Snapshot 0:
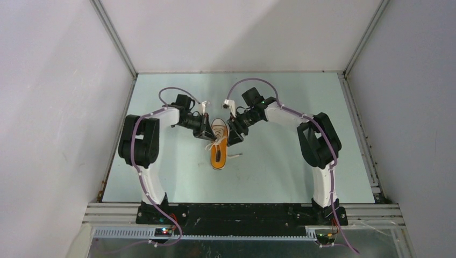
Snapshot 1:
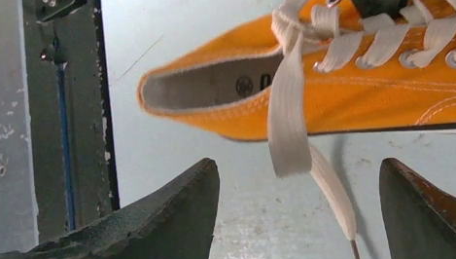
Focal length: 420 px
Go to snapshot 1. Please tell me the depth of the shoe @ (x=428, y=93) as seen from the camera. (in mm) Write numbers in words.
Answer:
One hundred thirty-six millimetres
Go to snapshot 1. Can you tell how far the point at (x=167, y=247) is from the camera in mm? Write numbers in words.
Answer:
Ninety-eight millimetres
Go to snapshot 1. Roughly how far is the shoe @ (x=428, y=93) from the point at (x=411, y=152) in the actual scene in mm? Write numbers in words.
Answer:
Seventy millimetres
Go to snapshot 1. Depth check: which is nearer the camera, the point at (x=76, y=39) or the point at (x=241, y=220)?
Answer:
The point at (x=241, y=220)
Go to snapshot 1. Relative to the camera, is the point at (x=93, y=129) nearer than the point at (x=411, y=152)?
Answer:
Nope
